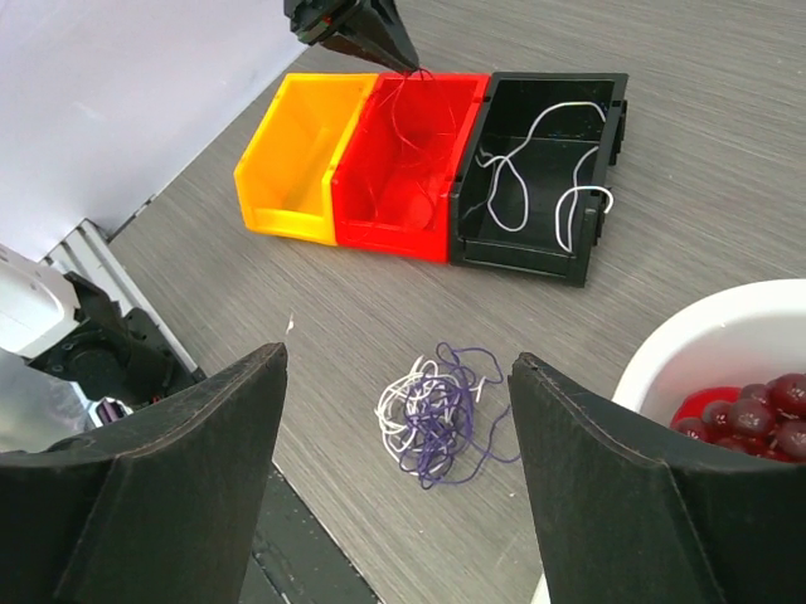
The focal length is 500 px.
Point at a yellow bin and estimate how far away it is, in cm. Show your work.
Position in the image: (292, 156)
Edges: (278, 234), (318, 74)
Size in pixels = √((318 - 278)² + (234 - 74)²) = 165 px
True size ≈ 18.1 cm
Distance from the camera = focal length × true size / size in pixels = 500 × 18.1 / 165 = 54.8 cm
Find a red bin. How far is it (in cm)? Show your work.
Position in the image: (396, 173)
Edges: (382, 252), (424, 73)
Size in pixels = √((424 - 382)² + (252 - 73)²) = 184 px
True size ≈ 18.3 cm
Distance from the camera = focal length × true size / size in pixels = 500 × 18.3 / 184 = 49.7 cm
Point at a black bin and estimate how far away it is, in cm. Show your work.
Position in the image: (572, 135)
Edges: (518, 270), (553, 74)
Size in pixels = √((553 - 518)² + (270 - 74)²) = 199 px
True size ≈ 17.9 cm
Distance from the camera = focal length × true size / size in pixels = 500 × 17.9 / 199 = 45.0 cm
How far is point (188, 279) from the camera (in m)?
0.579
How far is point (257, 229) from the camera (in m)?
0.536
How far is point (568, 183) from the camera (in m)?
0.470
